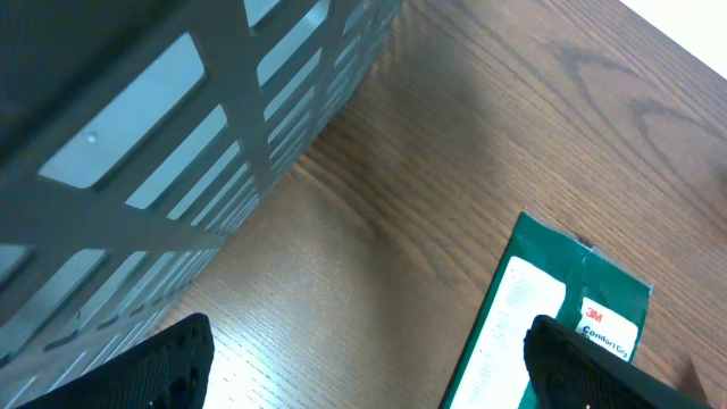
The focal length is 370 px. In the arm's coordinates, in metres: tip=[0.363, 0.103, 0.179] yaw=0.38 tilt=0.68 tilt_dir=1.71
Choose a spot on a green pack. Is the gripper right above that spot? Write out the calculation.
Green pack: at (557, 280)
Going straight down, the gripper lands at: (316, 299)
Error right in the picture ~ 0.197 m
Error up in the picture ~ 0.015 m
Picture right, in the arm's axes = (cos(yaw), sin(yaw)) = (cos(0.38), sin(0.38)) = (0.929, 0.371)
Picture up, in the arm's axes = (-sin(yaw), cos(yaw)) = (-0.371, 0.929)
Move = error right * picture right + error up * picture up = 0.197 * (0.929, 0.371) + 0.015 * (-0.371, 0.929) = (0.177, 0.087) m
Goal = tip + move = (0.363, 0.103) + (0.177, 0.087) = (0.540, 0.190) m
Length of the move = sqrt(0.177**2 + 0.087**2) = 0.197 m
Lined up (within 0.02 m)? 0.197 >= 0.02, so no
